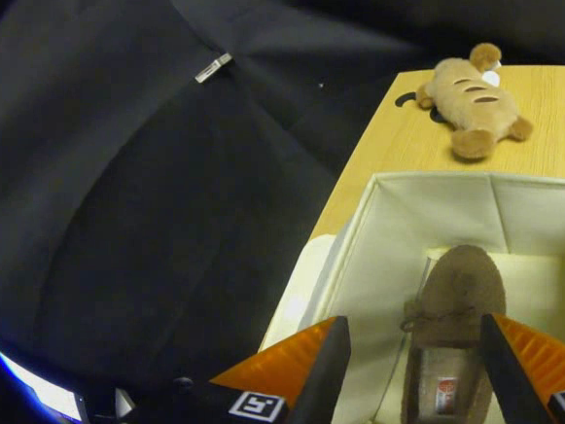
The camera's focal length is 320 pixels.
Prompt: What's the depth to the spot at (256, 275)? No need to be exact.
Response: The spot at (256, 275) sits about 86 cm away.

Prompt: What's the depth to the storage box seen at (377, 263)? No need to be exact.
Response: The storage box seen at (377, 263) sits about 24 cm away.

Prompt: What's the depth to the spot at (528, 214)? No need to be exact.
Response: The spot at (528, 214) sits about 18 cm away.

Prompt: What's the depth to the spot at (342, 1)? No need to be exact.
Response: The spot at (342, 1) sits about 54 cm away.

